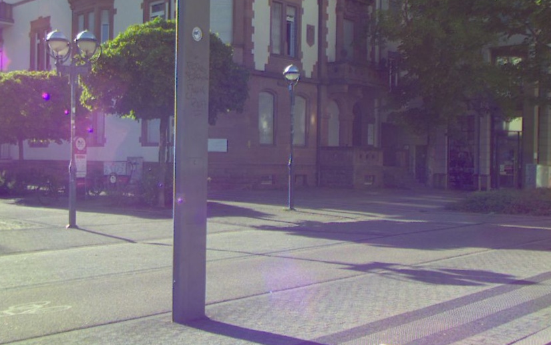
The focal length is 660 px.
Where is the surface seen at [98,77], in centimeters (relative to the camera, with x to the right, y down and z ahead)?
(-471, -246, 1724)

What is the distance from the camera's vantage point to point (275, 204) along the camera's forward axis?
19.4 metres

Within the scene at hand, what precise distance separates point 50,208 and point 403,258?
10.2 meters

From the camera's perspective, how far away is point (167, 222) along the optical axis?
14169 millimetres

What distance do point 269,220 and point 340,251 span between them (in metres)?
5.70

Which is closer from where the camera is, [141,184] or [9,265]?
[9,265]

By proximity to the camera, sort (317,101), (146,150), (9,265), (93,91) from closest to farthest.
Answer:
1. (9,265)
2. (93,91)
3. (146,150)
4. (317,101)

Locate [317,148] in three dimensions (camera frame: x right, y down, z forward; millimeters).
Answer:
(1806, -1063, 31407)

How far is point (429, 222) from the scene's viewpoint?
50.1 ft

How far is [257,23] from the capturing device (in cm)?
2786

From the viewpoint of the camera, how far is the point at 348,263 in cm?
849

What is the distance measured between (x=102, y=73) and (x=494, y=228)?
392 inches

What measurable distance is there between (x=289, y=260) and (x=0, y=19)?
104 ft

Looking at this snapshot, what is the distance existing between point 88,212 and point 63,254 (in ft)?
21.6

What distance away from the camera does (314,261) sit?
343 inches

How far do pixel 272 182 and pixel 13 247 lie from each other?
1908 cm

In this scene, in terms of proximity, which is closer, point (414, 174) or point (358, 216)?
point (358, 216)

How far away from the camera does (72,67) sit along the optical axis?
12917 millimetres

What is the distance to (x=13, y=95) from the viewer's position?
2160cm

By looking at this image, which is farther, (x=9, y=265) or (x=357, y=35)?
(x=357, y=35)

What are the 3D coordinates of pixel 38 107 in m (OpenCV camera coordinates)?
(-8.20, -2.19, 22.02)

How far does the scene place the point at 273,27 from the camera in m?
28.9

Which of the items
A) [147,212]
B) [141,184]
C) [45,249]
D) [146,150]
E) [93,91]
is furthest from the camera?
[146,150]
